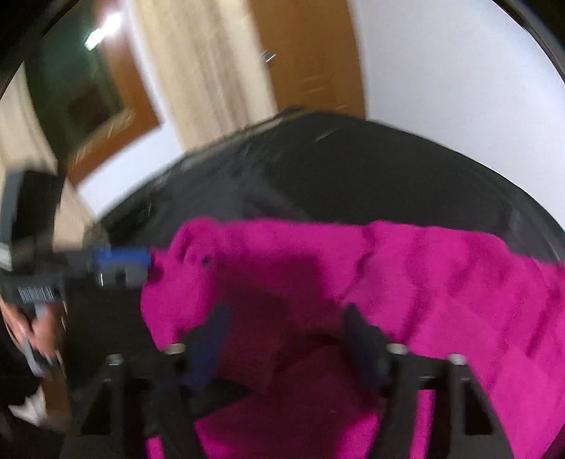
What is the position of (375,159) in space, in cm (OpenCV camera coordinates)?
(13.2, -12.9, 28.3)

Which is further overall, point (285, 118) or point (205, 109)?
point (205, 109)

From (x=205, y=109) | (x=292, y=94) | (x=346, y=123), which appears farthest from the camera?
(x=292, y=94)

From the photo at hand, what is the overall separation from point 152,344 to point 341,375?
169 millimetres

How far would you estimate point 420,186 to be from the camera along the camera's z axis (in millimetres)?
224

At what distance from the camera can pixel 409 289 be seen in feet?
0.473

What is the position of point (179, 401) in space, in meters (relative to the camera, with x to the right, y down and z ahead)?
(-0.032, 0.047, 0.048)

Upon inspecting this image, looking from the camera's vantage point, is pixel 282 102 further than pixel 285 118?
Yes

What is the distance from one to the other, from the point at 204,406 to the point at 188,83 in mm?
992

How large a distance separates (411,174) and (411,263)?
0.150 meters

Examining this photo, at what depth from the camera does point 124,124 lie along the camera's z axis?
670mm

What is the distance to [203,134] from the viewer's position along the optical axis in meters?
0.834

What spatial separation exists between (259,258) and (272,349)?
0.279 feet

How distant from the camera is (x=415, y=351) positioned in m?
0.112

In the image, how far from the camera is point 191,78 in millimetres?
619

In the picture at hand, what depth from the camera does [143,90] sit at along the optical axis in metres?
0.617

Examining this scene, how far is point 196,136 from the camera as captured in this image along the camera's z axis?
83.7 cm

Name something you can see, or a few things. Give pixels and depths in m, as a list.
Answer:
- black cover (370, 170): 0.265 m
- sweater (405, 275): 0.154 m
